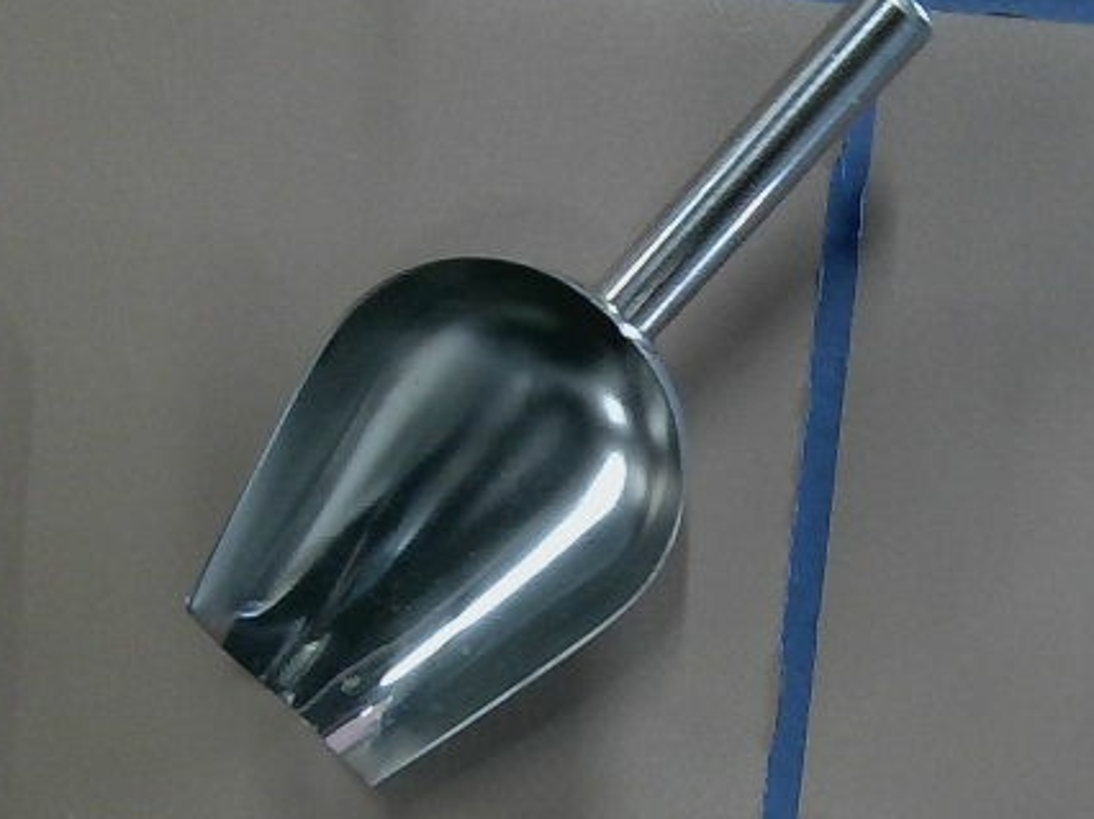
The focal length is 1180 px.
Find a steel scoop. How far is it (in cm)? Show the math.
Location: (463, 499)
Edges: (276, 689), (912, 1)
Apparent span = √((912 − 276)² + (689 − 1)²) = 937 px
Physical span ≈ 21.8 cm
Depth = focal length × physical span / apparent span = 1180 × 21.8 / 937 = 27.5 cm
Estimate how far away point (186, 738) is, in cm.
31.4
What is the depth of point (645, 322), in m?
0.26
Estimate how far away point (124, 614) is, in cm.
31.0
